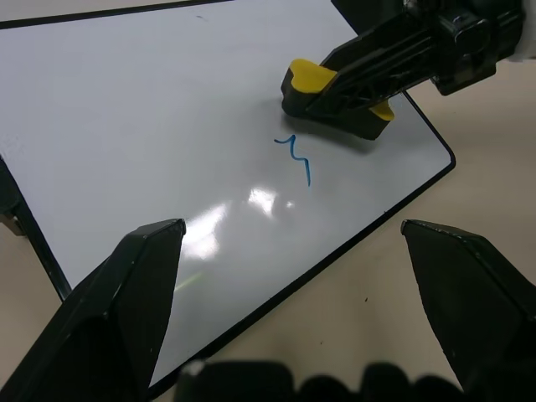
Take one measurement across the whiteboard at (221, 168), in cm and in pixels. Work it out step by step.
True span ≈ 19.8 cm
Endpoints: (104, 17), (307, 279)
Span in pixels = √((307 - 104)² + (279 - 17)²) = 331 px
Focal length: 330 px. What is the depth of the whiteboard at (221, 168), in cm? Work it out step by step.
Depth = focal length · true span / span in pixels = 330 · 19.8 / 331 = 19.7 cm
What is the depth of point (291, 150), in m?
0.207
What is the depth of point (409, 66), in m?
0.166
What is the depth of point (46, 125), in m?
0.159
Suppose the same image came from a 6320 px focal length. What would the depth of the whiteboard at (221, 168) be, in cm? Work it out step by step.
Depth = focal length · true span / span in pixels = 6320 · 19.8 / 331 = 378.1 cm
